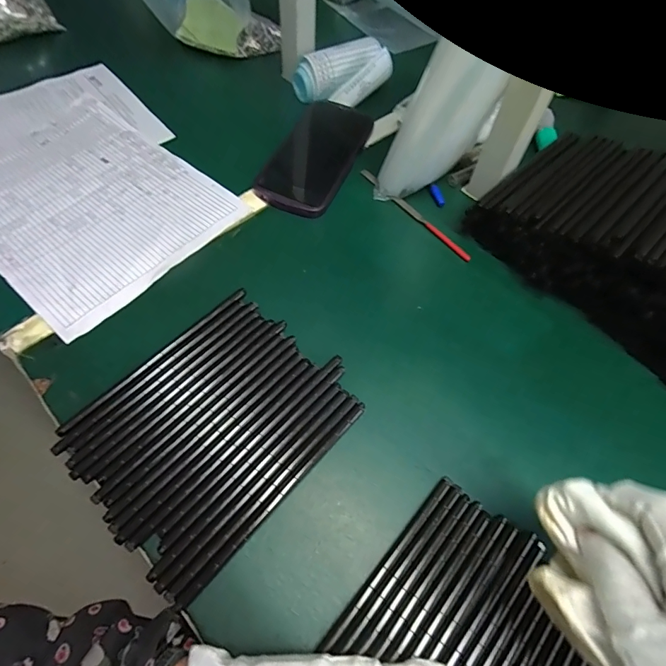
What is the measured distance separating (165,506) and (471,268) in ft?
1.096

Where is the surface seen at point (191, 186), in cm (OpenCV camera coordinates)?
(-15.0, -15.5, 43.7)

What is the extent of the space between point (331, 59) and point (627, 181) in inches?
13.90

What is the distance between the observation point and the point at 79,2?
96.6cm

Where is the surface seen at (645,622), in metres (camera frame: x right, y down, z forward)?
(0.130, 0.120, 0.172)

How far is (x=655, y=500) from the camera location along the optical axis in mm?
189

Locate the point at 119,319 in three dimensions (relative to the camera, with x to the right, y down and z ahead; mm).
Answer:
(-180, -12, 350)

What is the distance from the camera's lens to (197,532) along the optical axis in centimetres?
26.5

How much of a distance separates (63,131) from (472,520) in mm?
591

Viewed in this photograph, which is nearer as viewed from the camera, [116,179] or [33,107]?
[116,179]

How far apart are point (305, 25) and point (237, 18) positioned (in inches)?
5.13

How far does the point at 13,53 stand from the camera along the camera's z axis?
23.79 inches

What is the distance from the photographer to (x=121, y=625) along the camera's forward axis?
0.220 metres

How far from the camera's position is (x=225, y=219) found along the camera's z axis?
0.408m

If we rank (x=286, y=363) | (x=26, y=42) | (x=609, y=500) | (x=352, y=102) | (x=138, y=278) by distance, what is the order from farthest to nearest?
(x=26, y=42)
(x=352, y=102)
(x=138, y=278)
(x=286, y=363)
(x=609, y=500)

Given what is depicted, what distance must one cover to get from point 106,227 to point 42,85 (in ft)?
0.988

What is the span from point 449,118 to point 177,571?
39.3cm

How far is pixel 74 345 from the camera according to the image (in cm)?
33.4

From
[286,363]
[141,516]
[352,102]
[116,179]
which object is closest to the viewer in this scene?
[141,516]

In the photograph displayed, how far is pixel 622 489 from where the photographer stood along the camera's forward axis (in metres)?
0.204

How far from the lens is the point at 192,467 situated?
0.286 metres

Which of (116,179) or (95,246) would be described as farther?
(116,179)

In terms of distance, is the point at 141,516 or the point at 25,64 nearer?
the point at 141,516
